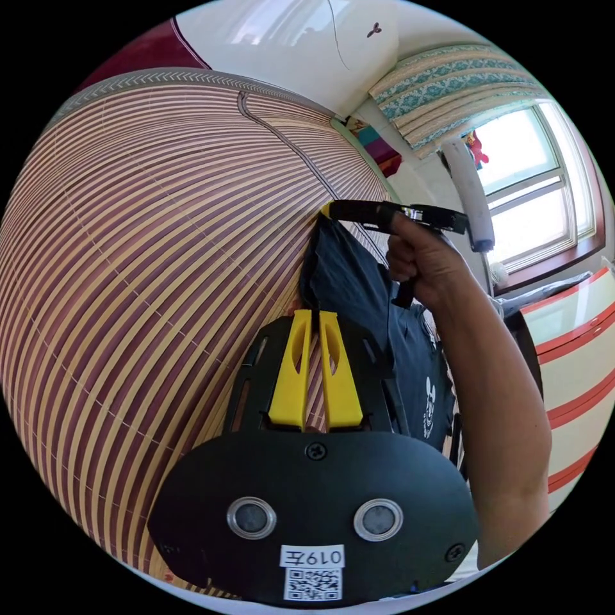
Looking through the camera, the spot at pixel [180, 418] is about 110 millimeters away.
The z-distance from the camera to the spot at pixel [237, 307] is 176 millimeters.
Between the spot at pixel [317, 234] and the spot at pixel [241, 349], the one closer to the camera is the spot at pixel [241, 349].
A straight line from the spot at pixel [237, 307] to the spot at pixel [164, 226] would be 114 millimeters long.
